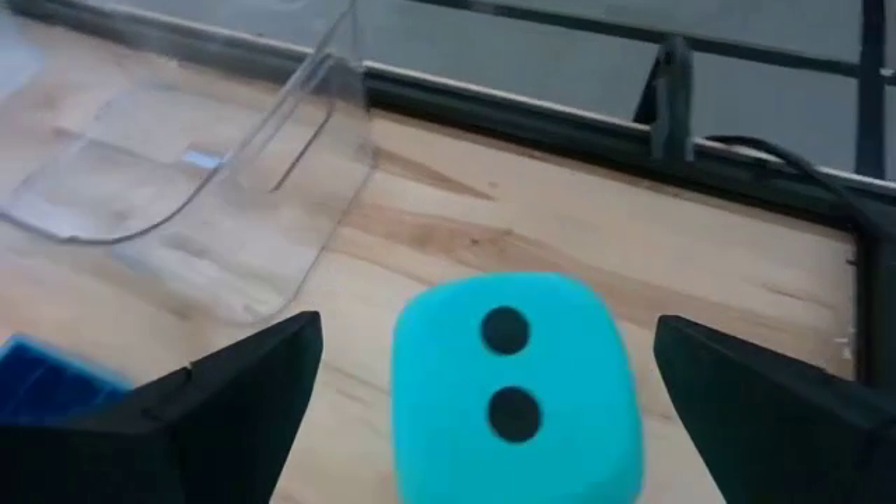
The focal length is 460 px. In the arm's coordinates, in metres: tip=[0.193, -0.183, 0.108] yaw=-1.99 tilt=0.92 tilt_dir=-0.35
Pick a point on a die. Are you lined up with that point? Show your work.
Die: pixel (518, 420)
Spot straight below the gripper: (493, 384)
Error right in the image ≈ 0.008 m
Error up in the image ≈ -0.012 m
Image right, in the arm's axes = (cos(yaw), sin(yaw)) = (cos(-1.99), sin(-1.99)) = (-0.407, -0.913)
Image up, in the arm's axes = (-sin(yaw), cos(yaw)) = (0.913, -0.407)
Move = error right × image right + error up × image up = 0.008 × (-0.407, -0.913) + (-0.012) × (0.913, -0.407) = (-0.014, -0.002) m
Goal = tip + move = (0.193, -0.183) + (-0.014, -0.002) = (0.179, -0.185) m
Length of the move = √((-0.014)² + (-0.002)²) = 0.014 m
Lined up (within 0.02 m)? 0.014 < 0.02, so yes
